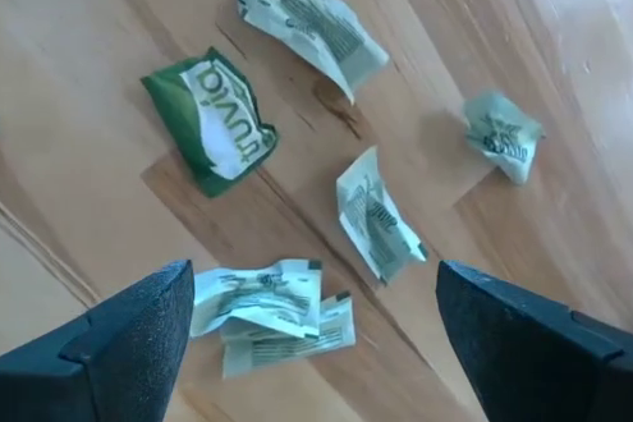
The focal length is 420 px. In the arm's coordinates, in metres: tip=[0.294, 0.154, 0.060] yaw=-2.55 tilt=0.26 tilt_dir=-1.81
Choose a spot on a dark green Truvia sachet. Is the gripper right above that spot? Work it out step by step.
Dark green Truvia sachet: pixel (214, 119)
Going straight down, the gripper lands at: (273, 219)
Error right in the image ≈ -0.024 m
Error up in the image ≈ 0.041 m
Image right, in the arm's axes = (cos(yaw), sin(yaw)) = (cos(-2.55), sin(-2.55)) = (-0.830, -0.558)
Image up, in the arm's axes = (-sin(yaw), cos(yaw)) = (0.558, -0.830)
Move = error right * image right + error up * image up = -0.024 * (-0.830, -0.558) + 0.041 * (0.558, -0.830) = (0.043, -0.021) m
New position = tip + move = (0.294, 0.154) + (0.043, -0.021) = (0.337, 0.133) m
Distance to move = sqrt(0.043^2 + (-0.021)^2) = 0.048 m
Lined up (within 0.02 m)? 0.048 >= 0.02, so no
